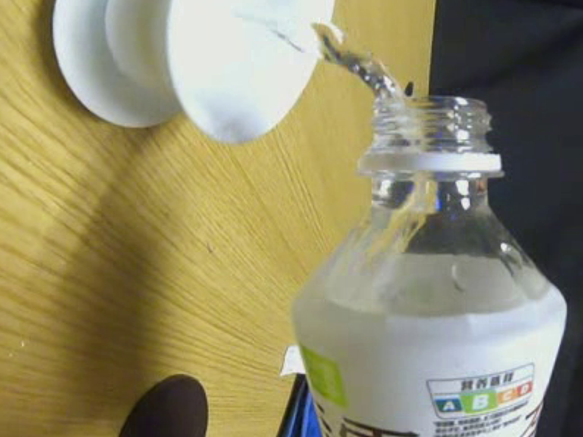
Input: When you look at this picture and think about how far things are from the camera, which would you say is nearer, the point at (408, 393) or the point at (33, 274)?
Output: the point at (408, 393)
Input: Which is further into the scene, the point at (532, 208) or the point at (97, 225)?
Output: the point at (532, 208)
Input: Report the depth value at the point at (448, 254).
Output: ~0.083m
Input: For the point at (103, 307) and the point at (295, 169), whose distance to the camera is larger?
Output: the point at (295, 169)
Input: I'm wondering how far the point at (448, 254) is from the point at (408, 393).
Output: ~0.030m
